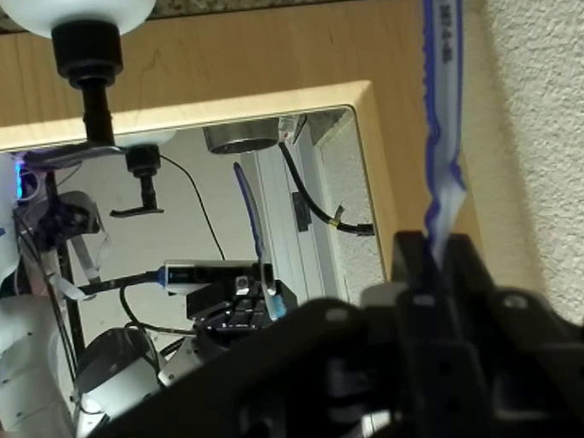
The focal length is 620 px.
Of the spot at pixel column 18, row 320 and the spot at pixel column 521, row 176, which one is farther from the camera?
The spot at pixel column 18, row 320
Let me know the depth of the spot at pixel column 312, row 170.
101 cm
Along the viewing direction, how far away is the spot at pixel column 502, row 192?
42 cm
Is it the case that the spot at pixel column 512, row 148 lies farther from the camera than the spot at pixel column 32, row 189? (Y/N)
N
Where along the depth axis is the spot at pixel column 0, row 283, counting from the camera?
129 cm
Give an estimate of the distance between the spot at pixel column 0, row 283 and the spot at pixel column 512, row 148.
115 cm
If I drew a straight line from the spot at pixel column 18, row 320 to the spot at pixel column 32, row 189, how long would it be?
54 cm
